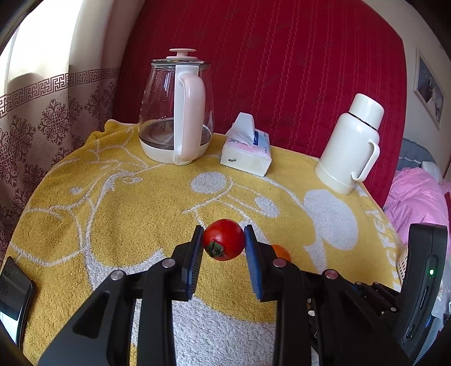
When rendering a z-buffer whose values increase with distance from the camera, which has the smaller value, the tissue pack or the small red tomato at (224,240)?
Answer:
the small red tomato
To bring the camera into contact with one of the small red tomato at (224,240) or the tissue pack, which needs more travel?
Answer:
the tissue pack
